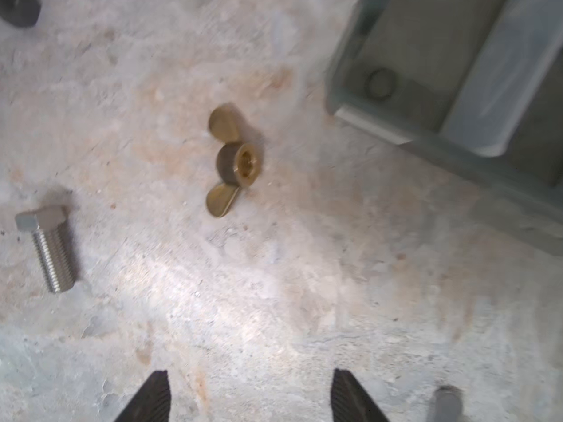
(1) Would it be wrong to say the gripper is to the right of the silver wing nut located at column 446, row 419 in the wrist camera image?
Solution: Yes
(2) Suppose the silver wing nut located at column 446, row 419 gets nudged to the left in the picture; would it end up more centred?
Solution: Yes
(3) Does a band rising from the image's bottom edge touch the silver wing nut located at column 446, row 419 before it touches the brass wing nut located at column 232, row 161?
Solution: Yes
